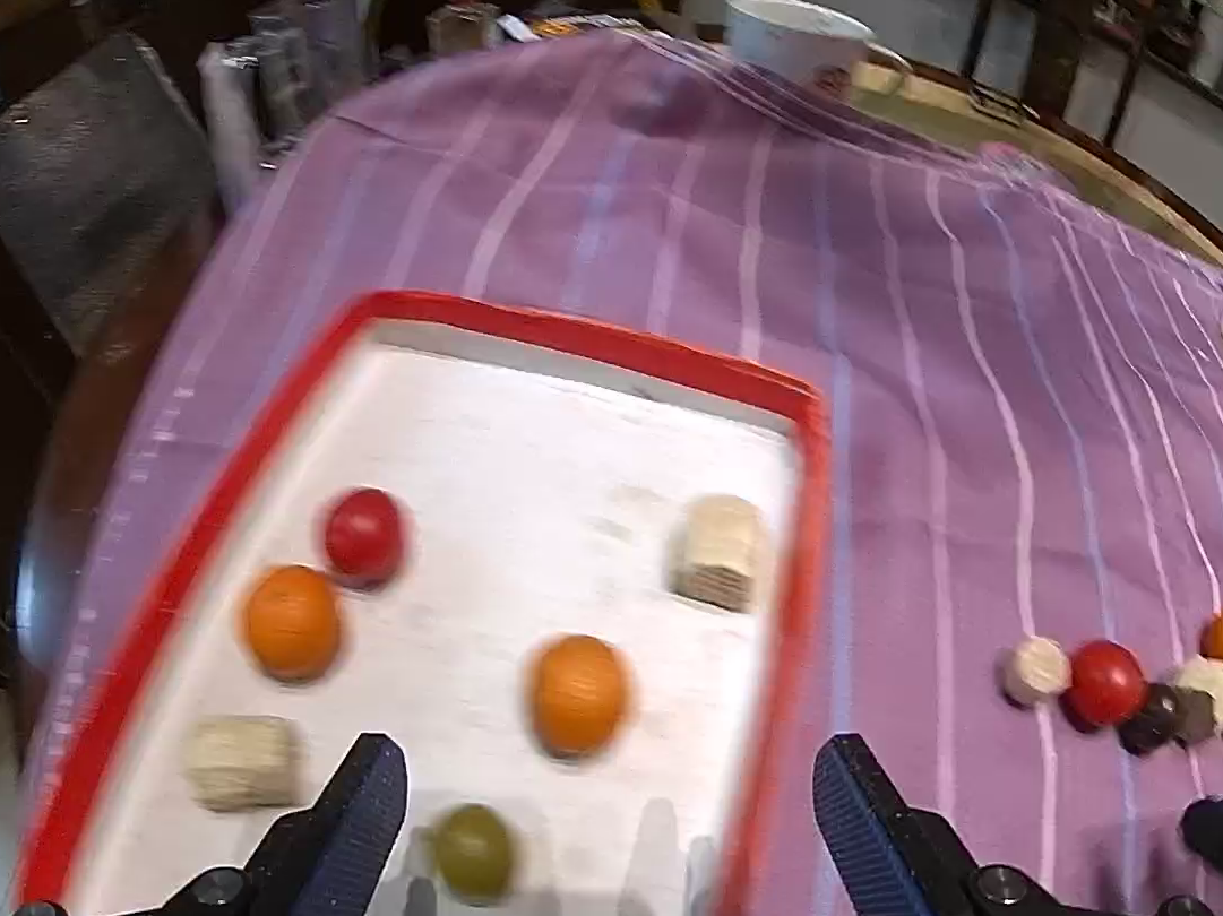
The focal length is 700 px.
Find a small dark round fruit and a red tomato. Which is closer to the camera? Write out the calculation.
Small dark round fruit: at (473, 843), depth ≈ 17.1 cm
Red tomato: at (365, 541), depth ≈ 21.7 cm
Depths: 17.1 < 21.7
Closer to the camera: small dark round fruit
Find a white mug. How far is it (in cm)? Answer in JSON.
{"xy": [799, 41], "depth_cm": 34.6}
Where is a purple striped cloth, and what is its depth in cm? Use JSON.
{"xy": [1051, 449], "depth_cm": 28.2}
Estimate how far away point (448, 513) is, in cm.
25.0
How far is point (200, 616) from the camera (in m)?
0.221
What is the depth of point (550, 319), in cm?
26.8
